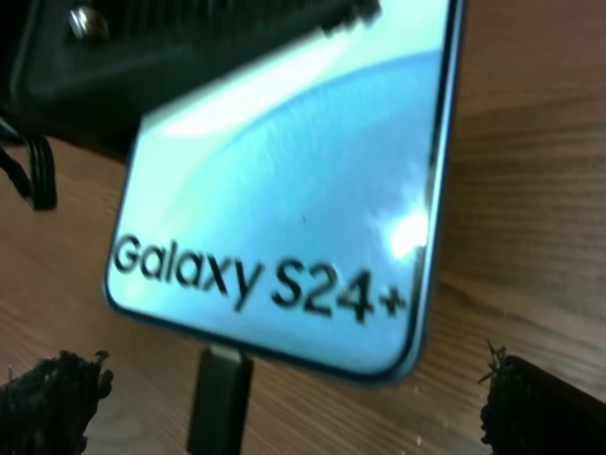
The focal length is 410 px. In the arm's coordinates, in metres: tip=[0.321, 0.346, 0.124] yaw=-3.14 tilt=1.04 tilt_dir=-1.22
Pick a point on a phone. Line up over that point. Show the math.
Phone: at (273, 253)
Where the gripper would land: (296, 376)
Offset right in the picture ≈ 0.010 m, after correcting for the viewing angle (in raw pixels, the point is left of the landing spot)
Offset up in the picture ≈ 0.018 m
Picture right, in the arm's axes = (cos(yaw), sin(yaw)) = (cos(-3.14), sin(-3.14)) = (-1.000, -0.002)
Picture up, in the arm's axes = (-sin(yaw), cos(yaw)) = (0.002, -1.000)
Move = offset right × picture right + offset up × picture up = 0.010 × (-1.000, -0.002) + 0.018 × (0.002, -1.000) = (-0.010, -0.018) m
New position = tip + move = (0.321, 0.346) + (-0.010, -0.018) = (0.311, 0.328) m
Length of the move = √((-0.010)² + (-0.018)²) = 0.021 m
Already lined up (within 0.02 m)? 0.021 ≥ 0.02, so no
